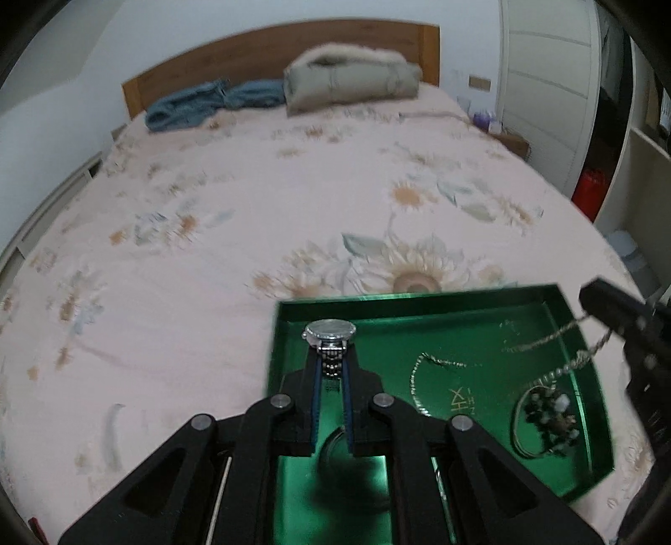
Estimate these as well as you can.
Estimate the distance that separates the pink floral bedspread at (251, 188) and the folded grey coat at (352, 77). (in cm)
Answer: 67.9 centimetres
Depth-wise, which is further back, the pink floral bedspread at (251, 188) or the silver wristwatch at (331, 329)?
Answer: the pink floral bedspread
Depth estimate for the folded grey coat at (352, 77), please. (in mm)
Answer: 719 millimetres
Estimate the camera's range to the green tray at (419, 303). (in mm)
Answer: 224 millimetres
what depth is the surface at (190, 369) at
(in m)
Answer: 0.209 metres
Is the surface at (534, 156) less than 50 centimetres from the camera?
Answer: no
